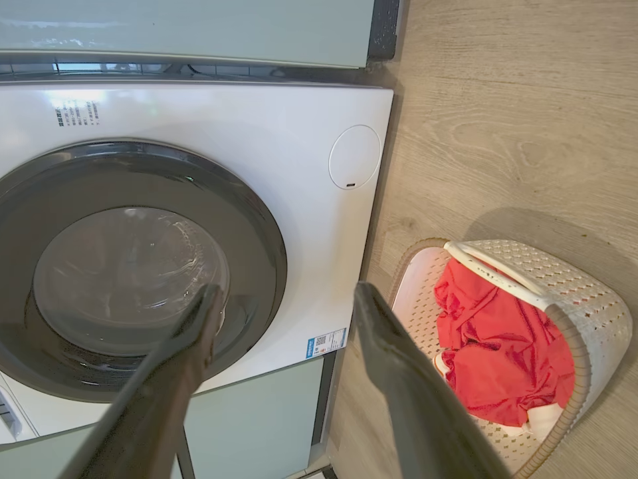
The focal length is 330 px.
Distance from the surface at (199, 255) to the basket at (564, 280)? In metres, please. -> 0.503 m.
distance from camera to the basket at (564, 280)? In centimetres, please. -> 35.0 cm.
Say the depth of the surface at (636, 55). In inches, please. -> 13.2 in.
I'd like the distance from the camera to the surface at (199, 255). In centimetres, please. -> 56.2 cm.
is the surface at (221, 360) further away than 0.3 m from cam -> Yes.
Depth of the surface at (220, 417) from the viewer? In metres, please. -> 0.773 m.
